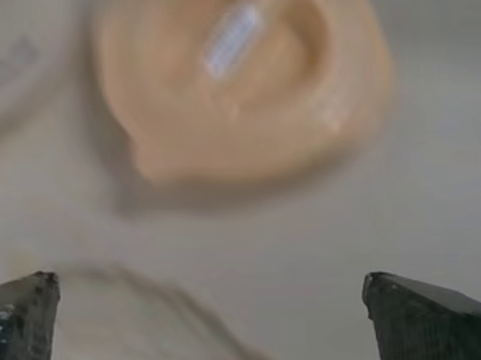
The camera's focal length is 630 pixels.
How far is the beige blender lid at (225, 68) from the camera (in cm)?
29.6
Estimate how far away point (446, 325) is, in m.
0.076
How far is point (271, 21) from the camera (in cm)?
29.6
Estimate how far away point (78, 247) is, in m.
0.281
